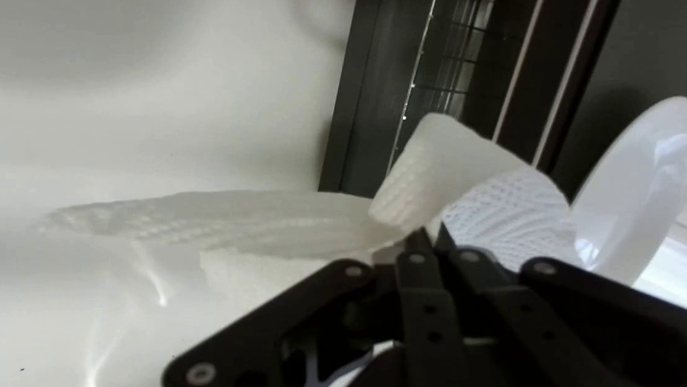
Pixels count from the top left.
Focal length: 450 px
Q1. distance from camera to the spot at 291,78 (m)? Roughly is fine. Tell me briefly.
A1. Measured from the camera, the spot at 291,78 is 0.37 m away.

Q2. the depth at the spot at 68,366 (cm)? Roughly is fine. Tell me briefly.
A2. In this image, the depth of the spot at 68,366 is roughly 36 cm.

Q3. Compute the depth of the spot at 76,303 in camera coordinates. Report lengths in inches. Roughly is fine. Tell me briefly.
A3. From where the picture was taken, the spot at 76,303 is about 13 in away.

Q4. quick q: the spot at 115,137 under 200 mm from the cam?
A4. no

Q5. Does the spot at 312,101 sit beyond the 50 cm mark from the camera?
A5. no

